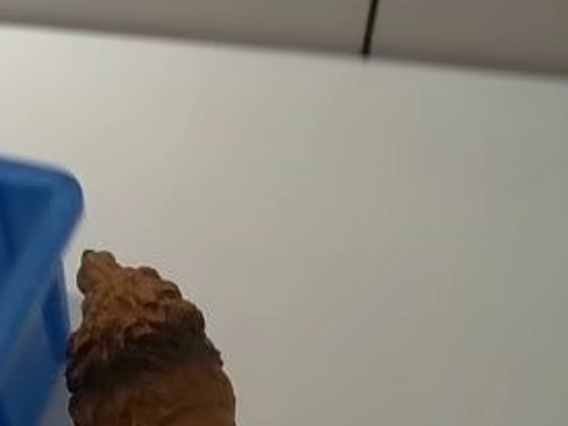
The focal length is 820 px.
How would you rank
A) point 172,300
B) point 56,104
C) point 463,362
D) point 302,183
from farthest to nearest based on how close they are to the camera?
point 56,104 → point 302,183 → point 463,362 → point 172,300

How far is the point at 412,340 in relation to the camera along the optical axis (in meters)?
0.313

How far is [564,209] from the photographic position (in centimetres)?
37.5

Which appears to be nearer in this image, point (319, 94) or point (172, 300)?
point (172, 300)

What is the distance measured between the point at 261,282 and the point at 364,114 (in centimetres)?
12.4

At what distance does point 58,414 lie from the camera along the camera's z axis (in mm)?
269

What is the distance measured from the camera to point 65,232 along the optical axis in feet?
0.788

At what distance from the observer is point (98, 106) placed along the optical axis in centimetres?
40.4

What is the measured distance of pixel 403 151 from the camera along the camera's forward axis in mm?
397

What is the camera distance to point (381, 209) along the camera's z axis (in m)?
0.366

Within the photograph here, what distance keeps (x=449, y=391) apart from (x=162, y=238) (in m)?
0.129

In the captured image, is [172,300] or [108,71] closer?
[172,300]

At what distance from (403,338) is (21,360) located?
147 mm

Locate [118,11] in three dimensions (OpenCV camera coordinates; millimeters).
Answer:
(-92, -111, 456)

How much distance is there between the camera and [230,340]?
0.305 meters

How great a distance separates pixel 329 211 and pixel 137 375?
21.1cm

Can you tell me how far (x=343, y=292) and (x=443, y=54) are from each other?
0.183m

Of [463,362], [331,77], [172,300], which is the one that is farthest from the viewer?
[331,77]

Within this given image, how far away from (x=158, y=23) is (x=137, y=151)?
0.355ft

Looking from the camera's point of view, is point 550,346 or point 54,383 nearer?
point 54,383

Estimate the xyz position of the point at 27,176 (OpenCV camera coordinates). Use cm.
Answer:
(-8.1, -1.2, 25.4)

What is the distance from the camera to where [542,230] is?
0.365 m

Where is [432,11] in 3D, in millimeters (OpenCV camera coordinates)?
(73, -100, 445)
